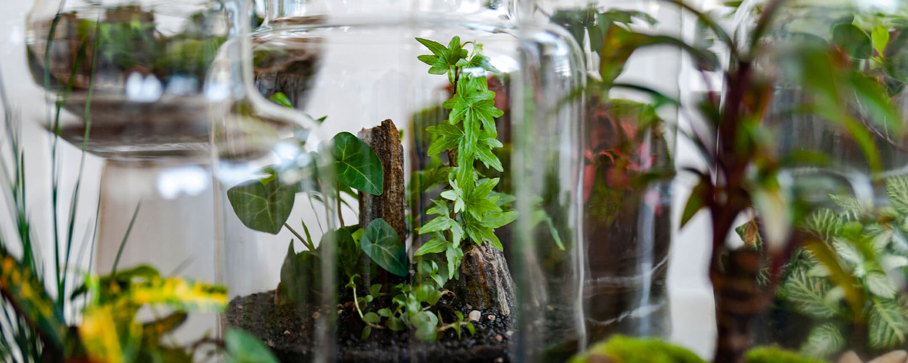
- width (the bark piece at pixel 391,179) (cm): 2.9
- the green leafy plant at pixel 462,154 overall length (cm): 14.9
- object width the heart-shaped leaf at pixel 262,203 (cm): 4.0
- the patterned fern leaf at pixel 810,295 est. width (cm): 2.1
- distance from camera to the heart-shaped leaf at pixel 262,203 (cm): 42.7
